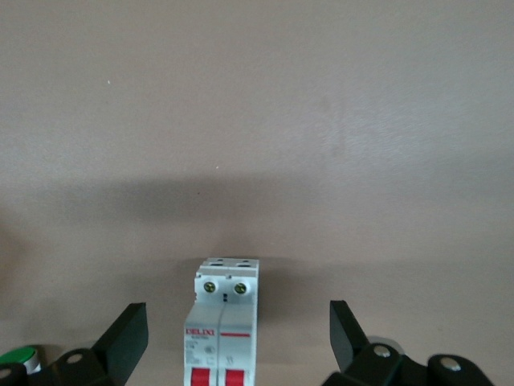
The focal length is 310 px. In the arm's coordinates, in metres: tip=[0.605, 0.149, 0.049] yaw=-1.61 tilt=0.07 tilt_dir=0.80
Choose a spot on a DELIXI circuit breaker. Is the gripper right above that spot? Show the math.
DELIXI circuit breaker: at (220, 329)
Spot straight below the gripper: (241, 297)
Gap right in the picture ≈ -0.009 m
Gap up in the picture ≈ -0.008 m
Picture right, in the arm's axes = (cos(yaw), sin(yaw)) = (cos(-1.61), sin(-1.61)) = (-0.039, -0.999)
Picture up, in the arm's axes = (-sin(yaw), cos(yaw)) = (0.999, -0.039)
Move = gap right × picture right + gap up × picture up = -0.009 × (-0.039, -0.999) + (-0.008) × (0.999, -0.039) = (-0.008, 0.009) m
Goal = tip + move = (0.605, 0.149) + (-0.008, 0.009) = (0.597, 0.158) m
Distance to move = √((-0.008)² + 0.009²) = 0.012 m
Lined up (within 0.02 m)? 0.012 < 0.02, so yes
